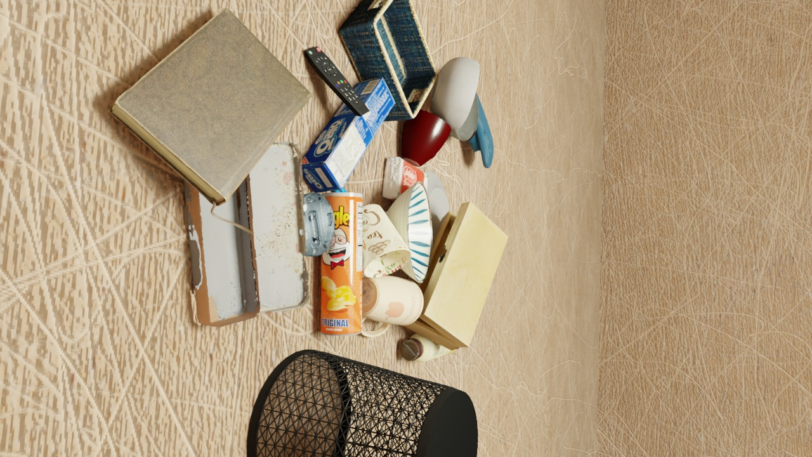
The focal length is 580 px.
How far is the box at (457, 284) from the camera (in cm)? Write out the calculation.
Edges: (481, 211), (434, 342)
True span ≈ 26.4 cm
Span in pixels = √((481 - 434)² + (342 - 211)²) = 139 px
Distance = focal length × true span / span in pixels = 580 × 26.4 / 139 = 110.2 cm
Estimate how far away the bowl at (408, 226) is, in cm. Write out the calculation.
Edges: (404, 191), (422, 282)
True span ≈ 16.3 cm
Span in pixels = √((422 - 404)² + (282 - 191)²) = 93 px
Distance = focal length × true span / span in pixels = 580 × 16.3 / 93 = 101.7 cm
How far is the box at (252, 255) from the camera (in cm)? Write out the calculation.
Edges: (274, 143), (286, 309)
True span ≈ 20.5 cm
Span in pixels = √((286 - 274)² + (309 - 143)²) = 166 px
Distance = focal length × true span / span in pixels = 580 × 20.5 / 166 = 71.6 cm
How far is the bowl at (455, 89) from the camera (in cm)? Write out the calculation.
Edges: (475, 60), (451, 128)
True span ≈ 13.6 cm
Span in pixels = √((475 - 451)² + (128 - 60)²) = 72 px
Distance = focal length × true span / span in pixels = 580 × 13.6 / 72 = 109.6 cm
